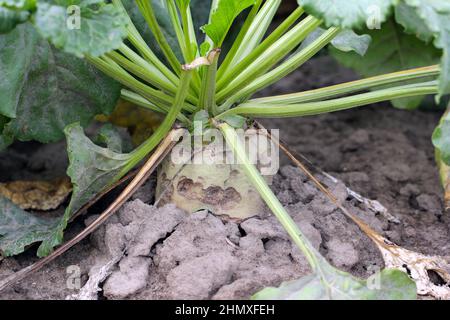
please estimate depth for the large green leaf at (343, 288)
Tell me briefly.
The camera is 32.8 inches from the large green leaf at (343, 288).
